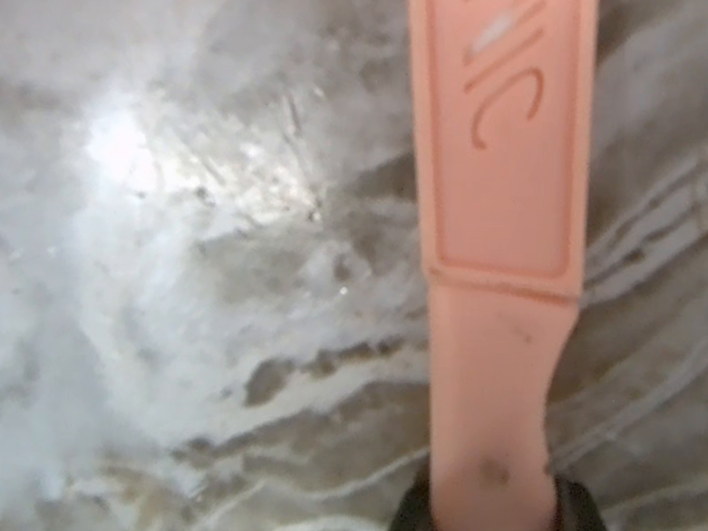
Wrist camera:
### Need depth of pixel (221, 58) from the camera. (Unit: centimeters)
7.3 cm.

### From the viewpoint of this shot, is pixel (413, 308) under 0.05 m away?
No.

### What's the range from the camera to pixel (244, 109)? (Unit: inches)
3.0 in.

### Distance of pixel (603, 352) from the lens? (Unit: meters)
0.081 m.

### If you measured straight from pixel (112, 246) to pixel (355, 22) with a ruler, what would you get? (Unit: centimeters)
4.3 cm.

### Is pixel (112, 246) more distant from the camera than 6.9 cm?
Yes.

